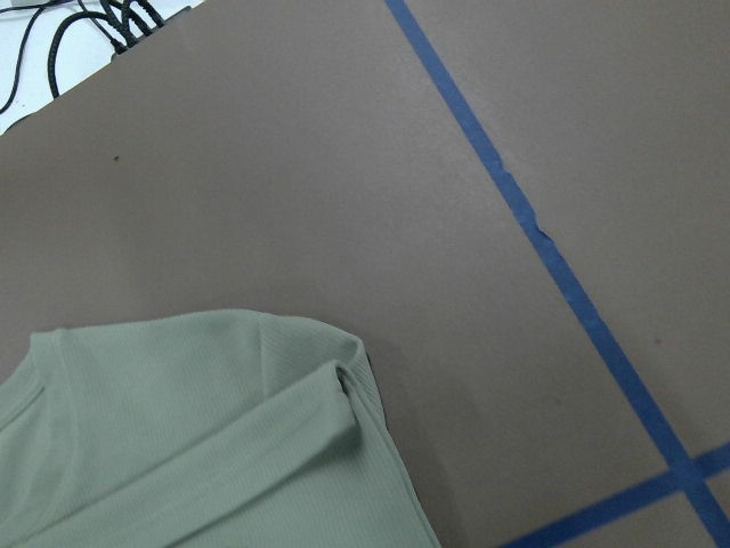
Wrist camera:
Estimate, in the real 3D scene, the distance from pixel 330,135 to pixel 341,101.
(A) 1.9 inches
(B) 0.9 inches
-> (B) 0.9 inches
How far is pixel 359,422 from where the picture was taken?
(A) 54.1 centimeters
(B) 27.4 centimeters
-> (B) 27.4 centimeters
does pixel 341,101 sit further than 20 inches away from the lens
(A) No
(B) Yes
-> (A) No
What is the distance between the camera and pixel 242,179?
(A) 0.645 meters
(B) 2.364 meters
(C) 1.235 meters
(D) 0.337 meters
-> (D) 0.337 meters
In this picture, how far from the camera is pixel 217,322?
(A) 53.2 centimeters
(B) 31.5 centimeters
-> (B) 31.5 centimeters
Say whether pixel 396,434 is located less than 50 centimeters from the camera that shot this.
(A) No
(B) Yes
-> (B) Yes
